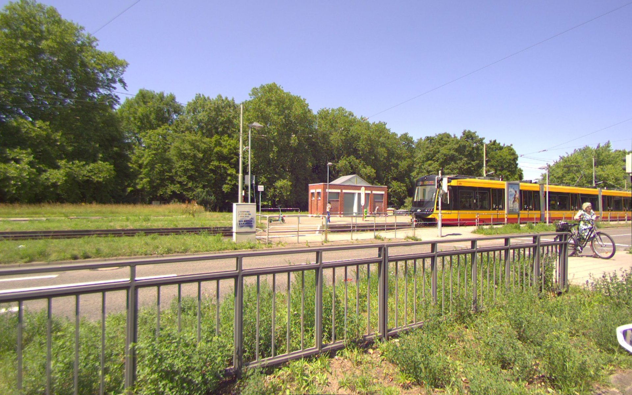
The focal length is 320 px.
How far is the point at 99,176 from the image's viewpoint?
36.2 metres

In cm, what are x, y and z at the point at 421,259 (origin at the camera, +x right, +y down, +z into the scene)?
(287, 158, 899)

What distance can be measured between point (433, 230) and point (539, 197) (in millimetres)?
15617

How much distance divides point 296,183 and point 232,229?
49.1 metres

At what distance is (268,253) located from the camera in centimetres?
1025

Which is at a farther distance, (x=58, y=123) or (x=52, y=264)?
(x=58, y=123)

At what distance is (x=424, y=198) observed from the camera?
76.3 feet

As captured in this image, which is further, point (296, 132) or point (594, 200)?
point (296, 132)

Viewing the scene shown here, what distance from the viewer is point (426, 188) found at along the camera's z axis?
23410 millimetres

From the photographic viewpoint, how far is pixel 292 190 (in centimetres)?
6514

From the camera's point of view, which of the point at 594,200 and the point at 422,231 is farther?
the point at 594,200

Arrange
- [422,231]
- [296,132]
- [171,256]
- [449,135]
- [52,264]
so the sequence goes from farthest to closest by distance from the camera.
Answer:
[449,135] > [296,132] > [422,231] > [171,256] > [52,264]

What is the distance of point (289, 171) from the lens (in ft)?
198

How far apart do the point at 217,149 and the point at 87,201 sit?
19.0 meters

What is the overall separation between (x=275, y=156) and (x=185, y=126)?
17.3 m

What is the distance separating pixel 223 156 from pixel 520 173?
66.6m

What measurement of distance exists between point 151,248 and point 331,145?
6118 centimetres

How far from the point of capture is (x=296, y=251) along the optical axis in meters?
10.8

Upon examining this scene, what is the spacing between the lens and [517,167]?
73.6 m

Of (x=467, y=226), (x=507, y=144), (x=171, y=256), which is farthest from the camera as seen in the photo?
(x=507, y=144)

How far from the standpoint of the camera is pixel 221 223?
19601 millimetres

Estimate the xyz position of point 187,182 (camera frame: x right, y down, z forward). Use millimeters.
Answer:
(-18987, -2385, 46874)

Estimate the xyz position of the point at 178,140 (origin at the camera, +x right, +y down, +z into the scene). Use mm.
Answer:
(-22078, -8969, 51165)
